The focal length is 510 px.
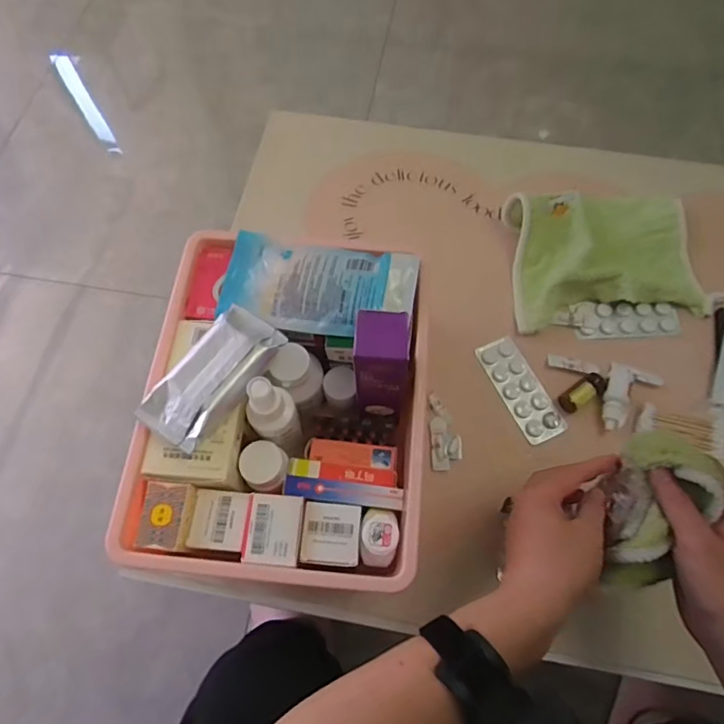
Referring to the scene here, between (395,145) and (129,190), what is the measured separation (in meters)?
0.705

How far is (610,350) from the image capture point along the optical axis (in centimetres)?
55.8

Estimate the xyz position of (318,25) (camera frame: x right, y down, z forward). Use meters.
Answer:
(-0.120, -0.934, 1.421)

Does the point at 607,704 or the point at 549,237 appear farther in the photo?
the point at 607,704

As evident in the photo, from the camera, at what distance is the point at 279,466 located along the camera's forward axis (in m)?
0.433

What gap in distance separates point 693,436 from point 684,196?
0.297 m

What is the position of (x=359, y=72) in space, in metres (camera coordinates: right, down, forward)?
(-0.006, -0.725, 1.284)

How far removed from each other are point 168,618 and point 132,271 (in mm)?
643

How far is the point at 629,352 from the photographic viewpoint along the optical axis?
554mm

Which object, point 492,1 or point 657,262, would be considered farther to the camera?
point 492,1

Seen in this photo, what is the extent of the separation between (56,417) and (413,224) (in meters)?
0.693

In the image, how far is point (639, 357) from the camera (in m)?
0.553

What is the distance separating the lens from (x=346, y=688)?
0.990 ft

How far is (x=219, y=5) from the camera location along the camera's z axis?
59.90 inches

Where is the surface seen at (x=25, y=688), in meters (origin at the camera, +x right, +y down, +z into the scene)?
(-0.492, 0.477, 0.750)

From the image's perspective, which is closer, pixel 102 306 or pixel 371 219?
pixel 371 219

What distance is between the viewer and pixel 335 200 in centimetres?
65.9

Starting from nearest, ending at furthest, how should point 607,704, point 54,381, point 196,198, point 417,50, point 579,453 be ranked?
point 579,453
point 607,704
point 54,381
point 196,198
point 417,50

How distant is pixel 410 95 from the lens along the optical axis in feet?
4.077

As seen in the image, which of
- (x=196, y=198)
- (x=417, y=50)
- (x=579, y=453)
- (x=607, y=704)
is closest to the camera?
(x=579, y=453)

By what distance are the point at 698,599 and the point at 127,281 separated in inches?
39.94

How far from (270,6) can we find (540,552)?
1.677 metres

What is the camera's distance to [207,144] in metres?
1.171
